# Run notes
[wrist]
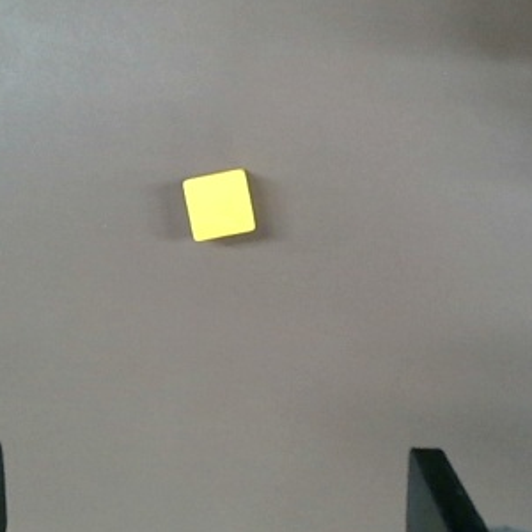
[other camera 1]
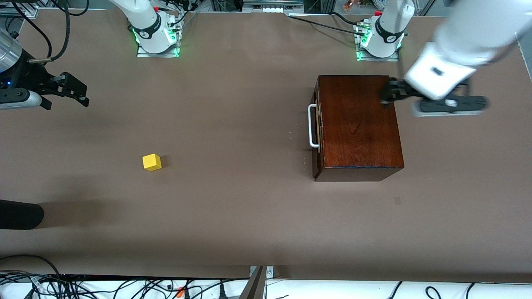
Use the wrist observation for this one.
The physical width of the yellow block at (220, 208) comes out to 2 inches.
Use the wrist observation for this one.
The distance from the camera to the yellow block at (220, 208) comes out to 21 inches.
